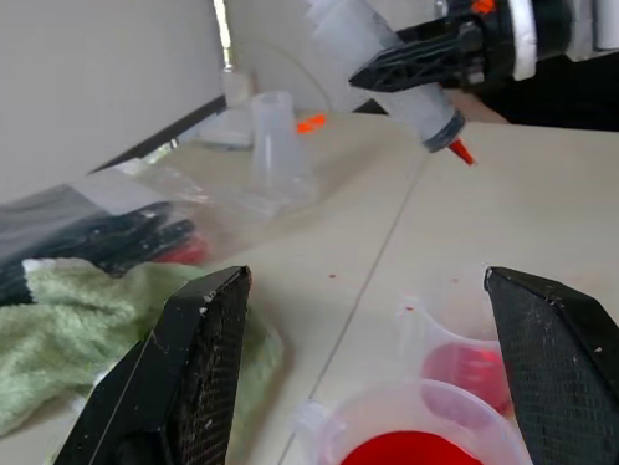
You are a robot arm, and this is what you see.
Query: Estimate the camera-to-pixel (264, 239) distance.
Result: 553mm.
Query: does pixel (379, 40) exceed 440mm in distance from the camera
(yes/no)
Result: No.
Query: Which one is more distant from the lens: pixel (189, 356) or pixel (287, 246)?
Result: Pixel (287, 246).
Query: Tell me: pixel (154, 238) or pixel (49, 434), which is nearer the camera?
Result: Pixel (49, 434).
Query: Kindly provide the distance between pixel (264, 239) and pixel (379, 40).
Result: 298mm.
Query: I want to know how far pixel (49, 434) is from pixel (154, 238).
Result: 196mm.
